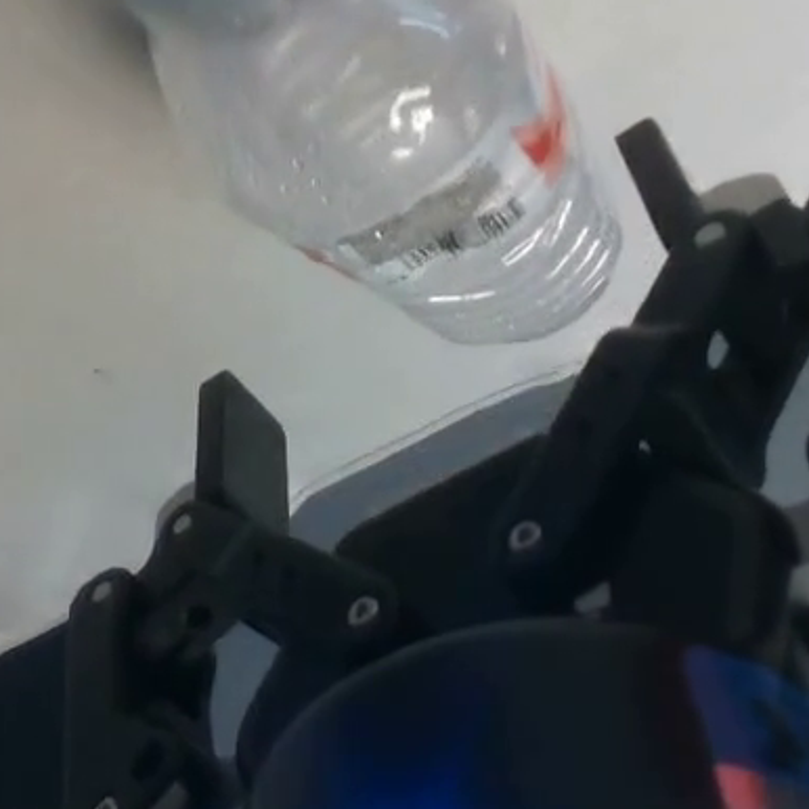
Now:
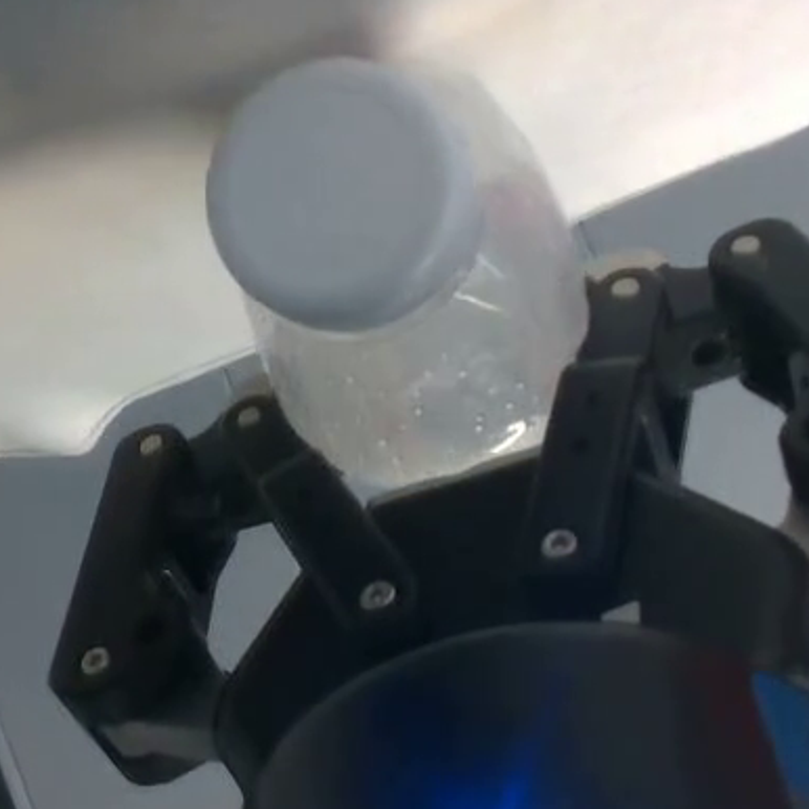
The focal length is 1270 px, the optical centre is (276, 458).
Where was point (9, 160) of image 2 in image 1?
[32, 65]
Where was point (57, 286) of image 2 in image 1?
[155, 278]
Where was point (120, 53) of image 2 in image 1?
out of view
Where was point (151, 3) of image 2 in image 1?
out of view
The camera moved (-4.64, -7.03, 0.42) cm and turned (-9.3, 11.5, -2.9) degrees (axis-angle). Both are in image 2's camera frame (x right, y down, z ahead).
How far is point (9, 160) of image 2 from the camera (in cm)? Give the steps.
In image 1: (32, 65)
Lens distortion: small
Without the rotation = (32, 65) rotated by (9.3, -11.5, 2.9) degrees = (-246, -230)
Disparity in y = -230 - 160 = -390 px
Pixels from centre = -230 - 458 = -688 px
Depth = (focal length * move down - pixels from centre * move ahead) / disparity = (1270 * (-7.03) - (-688) * 0.42) / (-390) = (-8928.1 - (-288.96)) / (-390) = -8639.14 / (-390) = 22.2 cm
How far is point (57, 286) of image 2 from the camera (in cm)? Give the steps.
In image 1: (155, 278)
Lens distortion: small
Without the rotation = (155, 278) rotated by (9.3, -11.5, 2.9) degrees = (-106, 35)
Disparity in y = 35 - 286 = -251 px
Pixels from centre = 35 - 458 = -423 px
Depth = (focal length * move down - pixels from centre * move ahead) / disparity = (1270 * (-7.03) - (-423) * 0.42) / (-251) = (-8928.1 - (-177.66)) / (-251) = -8750.44 / (-251) = 34.9 cm
